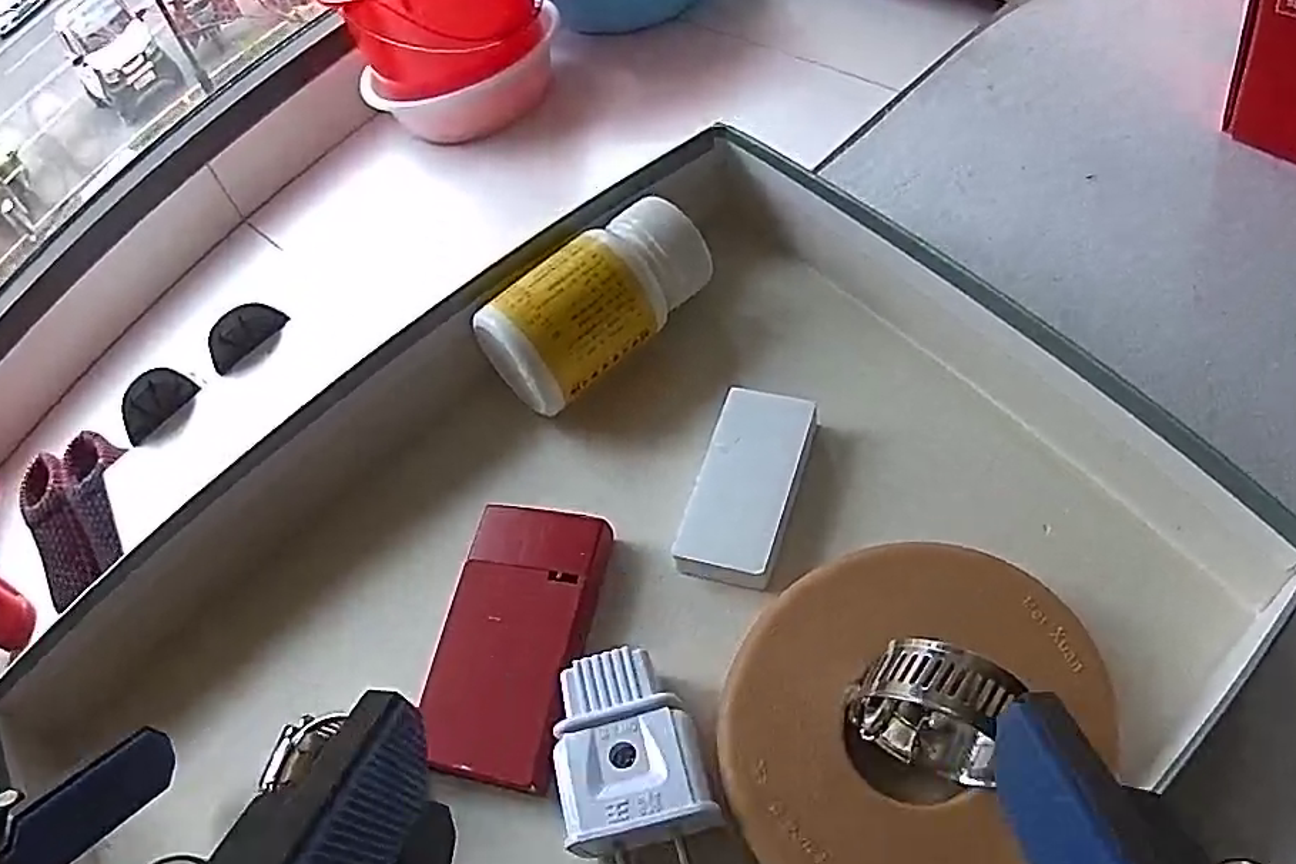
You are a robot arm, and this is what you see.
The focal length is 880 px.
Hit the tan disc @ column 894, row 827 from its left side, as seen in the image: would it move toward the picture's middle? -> No.
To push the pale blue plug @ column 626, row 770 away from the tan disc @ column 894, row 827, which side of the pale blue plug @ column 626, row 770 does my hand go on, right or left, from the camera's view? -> Right.
